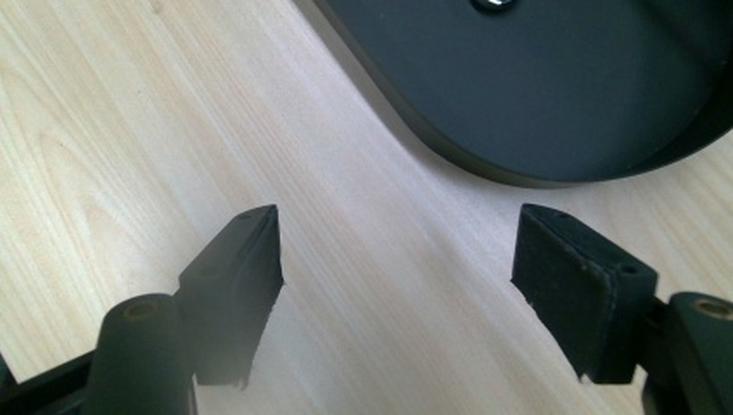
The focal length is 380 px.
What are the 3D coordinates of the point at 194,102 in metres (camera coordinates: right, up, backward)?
(-0.080, 0.048, -0.174)

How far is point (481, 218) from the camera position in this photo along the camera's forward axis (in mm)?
160

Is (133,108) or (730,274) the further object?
(133,108)

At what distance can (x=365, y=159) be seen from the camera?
6.52 inches

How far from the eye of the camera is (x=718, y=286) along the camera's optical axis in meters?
0.15

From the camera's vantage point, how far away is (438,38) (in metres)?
0.17

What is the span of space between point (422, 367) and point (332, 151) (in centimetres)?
10.1

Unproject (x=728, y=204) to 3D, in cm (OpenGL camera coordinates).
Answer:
(14.8, 0.1, -15.2)

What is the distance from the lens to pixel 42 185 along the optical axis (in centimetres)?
17.7

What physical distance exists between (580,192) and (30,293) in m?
0.25

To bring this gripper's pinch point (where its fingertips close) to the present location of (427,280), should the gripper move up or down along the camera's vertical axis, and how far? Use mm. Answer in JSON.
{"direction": "down", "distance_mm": 25}

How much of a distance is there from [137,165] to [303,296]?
0.325 ft

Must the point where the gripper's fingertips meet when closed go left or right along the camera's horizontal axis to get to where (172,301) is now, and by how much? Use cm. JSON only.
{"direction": "left", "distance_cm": 4.3}

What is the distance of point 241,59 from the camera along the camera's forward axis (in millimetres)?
173

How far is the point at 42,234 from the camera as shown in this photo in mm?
176

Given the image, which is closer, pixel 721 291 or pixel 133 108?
pixel 721 291

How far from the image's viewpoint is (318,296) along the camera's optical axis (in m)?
0.16

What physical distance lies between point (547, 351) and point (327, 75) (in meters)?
0.15

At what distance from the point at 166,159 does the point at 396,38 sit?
0.390 ft

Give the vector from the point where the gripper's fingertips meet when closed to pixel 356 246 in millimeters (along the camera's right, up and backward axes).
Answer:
(-13, -11, -51)

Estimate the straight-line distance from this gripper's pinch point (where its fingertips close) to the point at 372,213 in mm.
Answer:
52

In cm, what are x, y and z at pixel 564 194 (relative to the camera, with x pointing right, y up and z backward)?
(8.4, 0.5, -15.8)

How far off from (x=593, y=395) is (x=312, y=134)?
0.16 meters

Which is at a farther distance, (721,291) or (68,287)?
(68,287)

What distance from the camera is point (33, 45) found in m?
0.18
